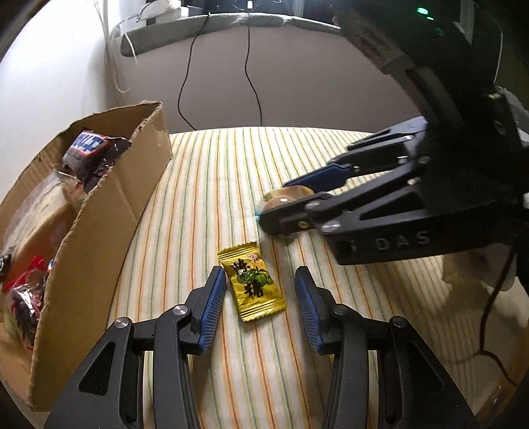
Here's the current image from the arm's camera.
Based on this photo, what's the distance between the yellow candy packet located at (x=260, y=298) and the cardboard box located at (x=92, y=252)? No need to be exact.
0.10 metres
How much jaw opening does the yellow candy packet require? No need to be exact.
0.02 metres
Camera-to-yellow candy packet range? No need to be exact.
0.11 metres
